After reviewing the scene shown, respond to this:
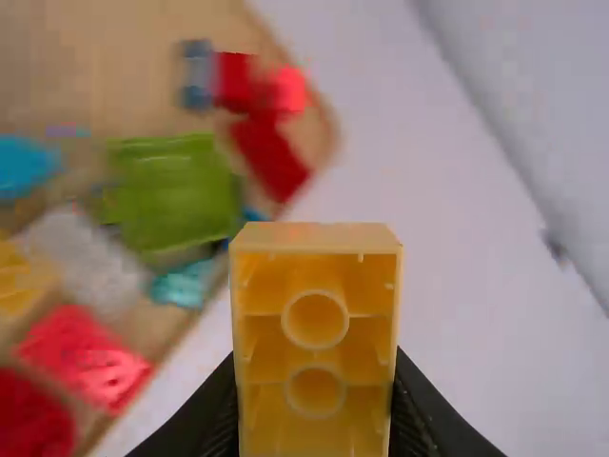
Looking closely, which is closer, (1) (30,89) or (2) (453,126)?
(1) (30,89)

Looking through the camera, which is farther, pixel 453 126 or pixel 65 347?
pixel 453 126

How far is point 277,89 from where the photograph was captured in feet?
1.025

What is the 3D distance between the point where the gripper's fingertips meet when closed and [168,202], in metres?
0.176

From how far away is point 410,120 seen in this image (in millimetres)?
420

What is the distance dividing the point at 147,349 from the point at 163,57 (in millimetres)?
209

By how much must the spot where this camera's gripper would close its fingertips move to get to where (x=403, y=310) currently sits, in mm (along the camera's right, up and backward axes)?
(92, -45, -282)

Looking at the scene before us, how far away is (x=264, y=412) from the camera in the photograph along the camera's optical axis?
0.075 m

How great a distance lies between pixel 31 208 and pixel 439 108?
42.2cm

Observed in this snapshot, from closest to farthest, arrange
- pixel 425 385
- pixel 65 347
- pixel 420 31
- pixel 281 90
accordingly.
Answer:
pixel 425 385 < pixel 65 347 < pixel 281 90 < pixel 420 31

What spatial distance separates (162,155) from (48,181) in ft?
0.225

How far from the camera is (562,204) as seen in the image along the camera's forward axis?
1.737 ft

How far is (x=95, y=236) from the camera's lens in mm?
226

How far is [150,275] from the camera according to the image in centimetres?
24.1

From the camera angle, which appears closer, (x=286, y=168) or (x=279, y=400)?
(x=279, y=400)

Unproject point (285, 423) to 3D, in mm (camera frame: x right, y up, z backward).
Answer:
(-5, -39, -75)

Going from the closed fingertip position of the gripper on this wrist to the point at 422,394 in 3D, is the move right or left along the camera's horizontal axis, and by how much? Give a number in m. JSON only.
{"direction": "right", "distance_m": 0.019}

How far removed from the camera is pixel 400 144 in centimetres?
40.6

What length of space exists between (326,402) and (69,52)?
0.905 ft

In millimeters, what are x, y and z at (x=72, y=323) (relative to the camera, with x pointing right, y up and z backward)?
(-141, -53, -216)

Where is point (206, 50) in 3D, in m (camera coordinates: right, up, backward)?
(-0.081, 0.139, -0.284)

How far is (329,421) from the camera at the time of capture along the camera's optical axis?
0.246 ft

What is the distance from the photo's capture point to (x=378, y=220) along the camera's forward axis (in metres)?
0.373

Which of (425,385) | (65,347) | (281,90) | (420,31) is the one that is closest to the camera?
(425,385)

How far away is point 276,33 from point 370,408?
1.114 ft

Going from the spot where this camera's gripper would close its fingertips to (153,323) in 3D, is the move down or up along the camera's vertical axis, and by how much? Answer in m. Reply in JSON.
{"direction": "down", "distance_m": 0.027}

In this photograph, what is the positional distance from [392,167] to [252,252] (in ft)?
1.131
